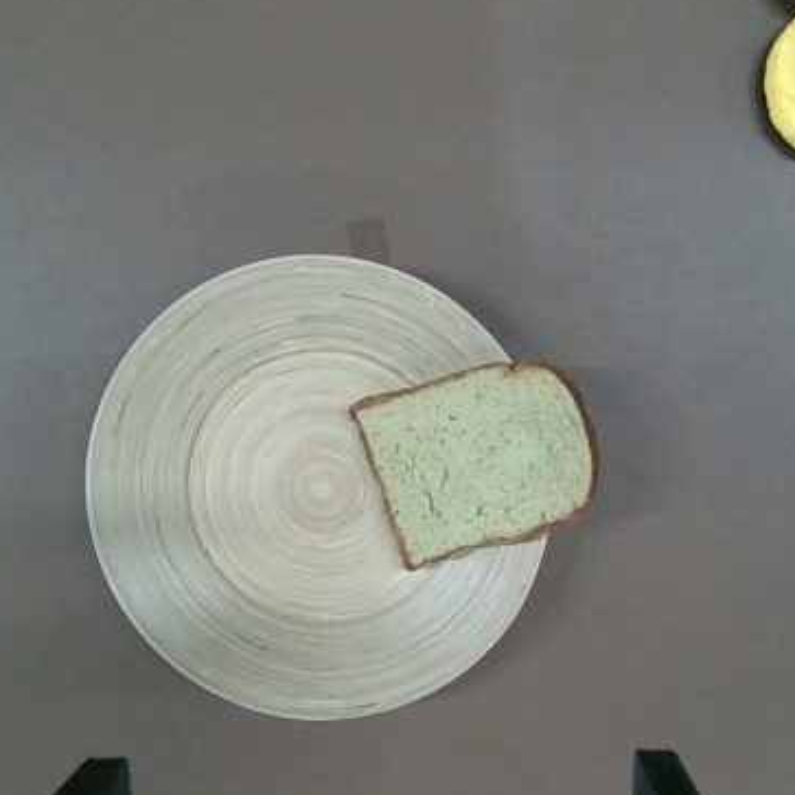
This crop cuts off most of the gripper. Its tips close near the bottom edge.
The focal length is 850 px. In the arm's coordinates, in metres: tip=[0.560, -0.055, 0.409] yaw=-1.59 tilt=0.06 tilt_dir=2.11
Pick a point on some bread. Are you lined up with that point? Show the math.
Bread: pixel (485, 456)
Going straight down, the gripper lands at: (453, 479)
Gap right in the image ≈ 0.021 m
Gap up in the image ≈ 0.014 m
Image right, in the arm's axes = (cos(yaw), sin(yaw)) = (cos(-1.59), sin(-1.59)) = (-0.019, -1.000)
Image up, in the arm's axes = (-sin(yaw), cos(yaw)) = (1.000, -0.019)
Move = gap right * image right + gap up * image up = 0.021 * (-0.019, -1.000) + 0.014 * (1.000, -0.019) = (0.014, -0.021) m
New position = tip + move = (0.560, -0.055) + (0.014, -0.021) = (0.574, -0.076) m
Length of the move = sqrt(0.014^2 + (-0.021)^2) = 0.025 m
Lined up (within 0.02 m)? 0.025 >= 0.02, so no
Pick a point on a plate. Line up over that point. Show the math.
Plate: pixel (237, 515)
Going straight down, the gripper lands at: (453, 479)
Gap right in the image ≈ -0.147 m
Gap up in the image ≈ -0.028 m
Image right, in the arm's axes = (cos(yaw), sin(yaw)) = (cos(-1.59), sin(-1.59)) = (-0.019, -1.000)
Image up, in the arm's axes = (-sin(yaw), cos(yaw)) = (1.000, -0.019)
Move = gap right * image right + gap up * image up = -0.147 * (-0.019, -1.000) + (-0.028) * (1.000, -0.019) = (-0.025, 0.148) m
New position = tip + move = (0.560, -0.055) + (-0.025, 0.148) = (0.535, 0.093) m
Length of the move = sqrt((-0.025)^2 + 0.148^2) = 0.150 m
Lined up before moving (within 0.02 m)? 0.150 >= 0.02, so no
